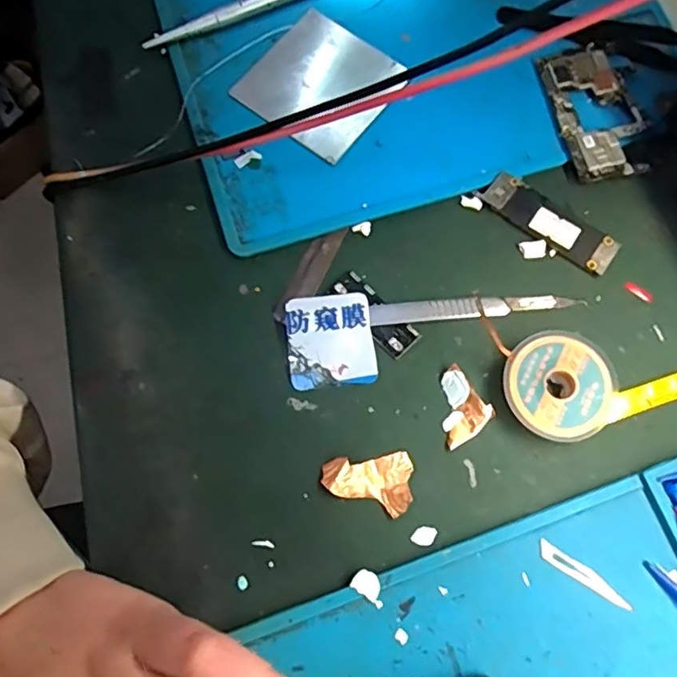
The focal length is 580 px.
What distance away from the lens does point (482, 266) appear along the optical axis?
0.870 feet

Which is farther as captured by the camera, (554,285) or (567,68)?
(567,68)

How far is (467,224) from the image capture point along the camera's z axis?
10.82 inches

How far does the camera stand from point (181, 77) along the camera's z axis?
0.297 m

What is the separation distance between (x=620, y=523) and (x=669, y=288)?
10.9cm

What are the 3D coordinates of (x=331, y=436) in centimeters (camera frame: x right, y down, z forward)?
(-0.3, 4.1, 24.4)

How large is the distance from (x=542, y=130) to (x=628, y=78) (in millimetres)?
52

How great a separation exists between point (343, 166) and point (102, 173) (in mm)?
112

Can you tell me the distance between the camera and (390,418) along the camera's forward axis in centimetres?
24.7

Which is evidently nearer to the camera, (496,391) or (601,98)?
(496,391)

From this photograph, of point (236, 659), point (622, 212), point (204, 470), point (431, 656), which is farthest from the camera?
point (622, 212)

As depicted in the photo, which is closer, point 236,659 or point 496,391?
point 236,659

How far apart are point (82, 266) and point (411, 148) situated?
0.163 m

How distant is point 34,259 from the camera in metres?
1.101

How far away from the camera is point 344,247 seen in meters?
0.271

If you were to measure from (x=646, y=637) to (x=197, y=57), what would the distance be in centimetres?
32.7

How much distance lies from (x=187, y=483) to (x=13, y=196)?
42.92 inches

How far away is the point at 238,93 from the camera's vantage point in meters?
0.295

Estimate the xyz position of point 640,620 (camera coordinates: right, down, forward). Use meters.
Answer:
(0.115, 0.107, 0.217)

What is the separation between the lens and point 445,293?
0.259 m

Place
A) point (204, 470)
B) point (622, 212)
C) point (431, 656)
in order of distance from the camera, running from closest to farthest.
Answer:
point (431, 656) → point (204, 470) → point (622, 212)

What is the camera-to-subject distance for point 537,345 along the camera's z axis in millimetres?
243

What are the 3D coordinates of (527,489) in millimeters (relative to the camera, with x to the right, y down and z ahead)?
(77, 62, 236)
